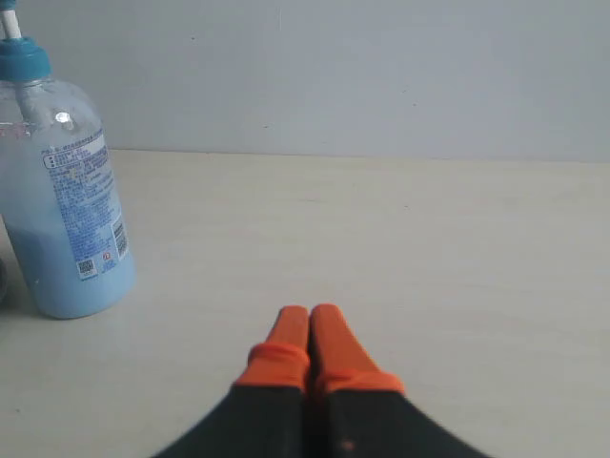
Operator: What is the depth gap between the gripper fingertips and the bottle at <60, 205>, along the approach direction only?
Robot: 0.229 m
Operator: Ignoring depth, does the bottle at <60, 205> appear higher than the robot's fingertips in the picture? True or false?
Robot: true
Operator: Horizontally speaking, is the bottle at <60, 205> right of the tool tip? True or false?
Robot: false
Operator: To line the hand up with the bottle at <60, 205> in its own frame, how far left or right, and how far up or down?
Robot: left by 0.178 m / down by 0.045 m
